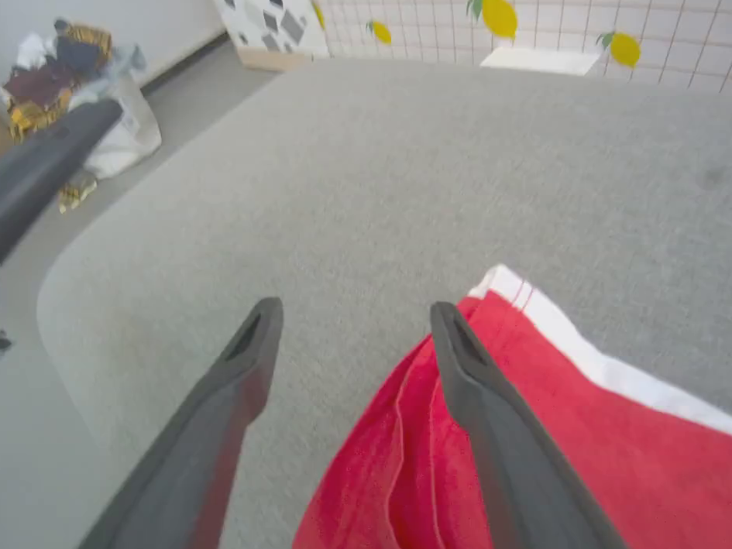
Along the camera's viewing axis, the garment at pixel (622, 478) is 0.159 metres out.
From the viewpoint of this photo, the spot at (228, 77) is 1.537 metres away.
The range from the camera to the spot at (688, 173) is 0.253 metres.
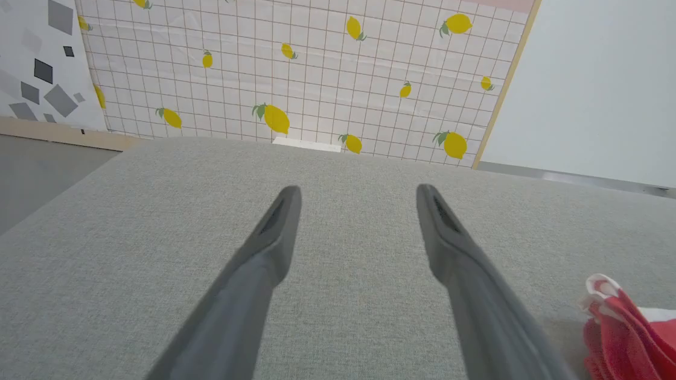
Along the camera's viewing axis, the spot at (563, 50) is 0.916 metres out.
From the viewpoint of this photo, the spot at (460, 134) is 0.925 metres away.
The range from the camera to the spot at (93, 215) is 0.282 metres.
